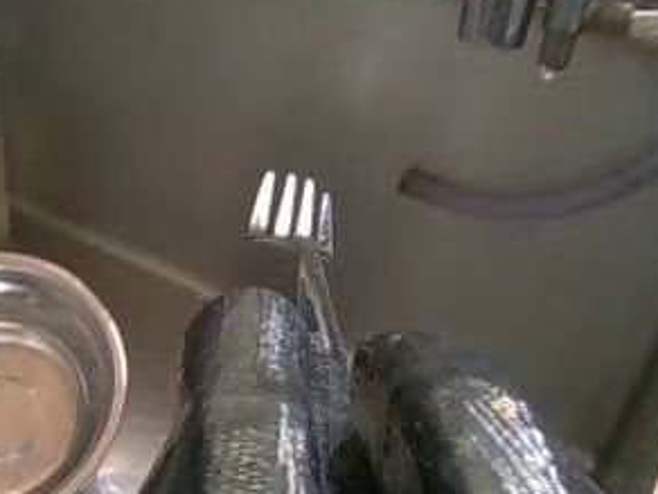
From the camera's viewpoint, the closer of the surface at <530, 12> and the surface at <122, 73> is the surface at <530, 12>.
Looking at the surface at <505, 395> and the surface at <179, 111>, what sits nearer the lens is the surface at <505, 395>.
Relative to the camera, the surface at <194, 407> sits at a depth of seven centimetres.
